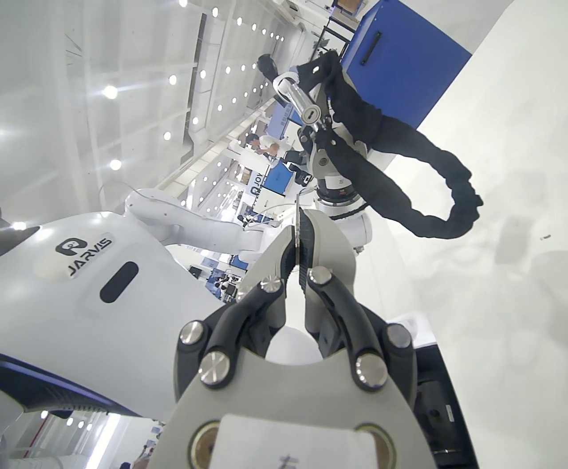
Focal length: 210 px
camera-nearest of the keyhole at (309, 116) and the black fabric sleeve at (431, 226): The keyhole.
sensor-to-surface at (134, 117) distance: 3533 mm.
the surface at (175, 277) observed depth: 383 mm.
the surface at (349, 451) depth estimate: 42 mm.
the keyhole at (309, 116) → the black fabric sleeve at (431, 226) length: 181 mm.
